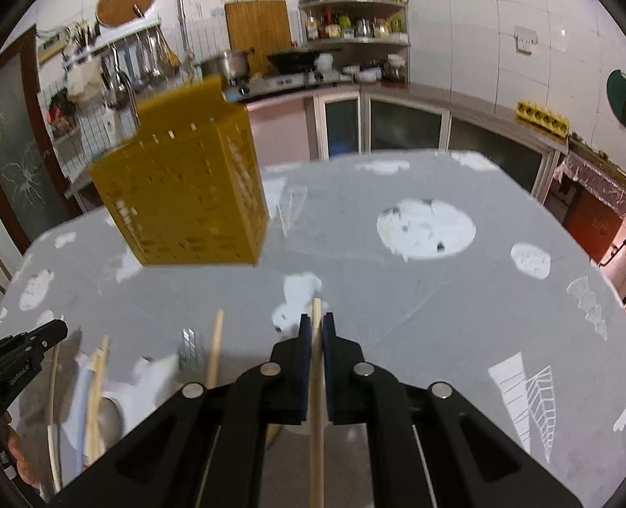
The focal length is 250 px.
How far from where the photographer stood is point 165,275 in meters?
0.23

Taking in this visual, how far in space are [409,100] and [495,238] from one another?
1099mm

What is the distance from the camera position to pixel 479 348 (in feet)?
0.48

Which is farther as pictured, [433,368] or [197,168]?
[197,168]

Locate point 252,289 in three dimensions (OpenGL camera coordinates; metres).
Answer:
(-0.051, -0.030, -0.209)

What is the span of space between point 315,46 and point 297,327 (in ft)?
6.28

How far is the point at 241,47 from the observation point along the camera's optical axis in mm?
1120

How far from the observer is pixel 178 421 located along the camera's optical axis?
4.7 centimetres

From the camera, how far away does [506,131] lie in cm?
69.0

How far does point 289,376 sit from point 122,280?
0.26 meters

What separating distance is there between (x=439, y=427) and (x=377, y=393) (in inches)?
0.82

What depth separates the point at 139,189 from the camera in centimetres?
17.7

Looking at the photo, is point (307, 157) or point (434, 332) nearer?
point (434, 332)

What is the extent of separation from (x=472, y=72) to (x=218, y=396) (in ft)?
5.95

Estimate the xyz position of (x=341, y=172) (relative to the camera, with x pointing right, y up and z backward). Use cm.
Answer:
(3.8, 11.2, -33.1)

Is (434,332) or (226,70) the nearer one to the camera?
(434,332)

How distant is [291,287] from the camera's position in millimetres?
207

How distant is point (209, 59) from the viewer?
2.806 ft

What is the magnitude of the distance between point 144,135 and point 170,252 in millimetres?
136

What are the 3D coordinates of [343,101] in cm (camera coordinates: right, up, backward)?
(16.2, 82.8, -118.5)

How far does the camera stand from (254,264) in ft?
0.76

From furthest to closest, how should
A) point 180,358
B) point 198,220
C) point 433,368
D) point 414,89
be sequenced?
point 414,89, point 198,220, point 180,358, point 433,368

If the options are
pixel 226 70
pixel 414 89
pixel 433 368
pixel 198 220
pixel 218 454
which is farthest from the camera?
pixel 414 89
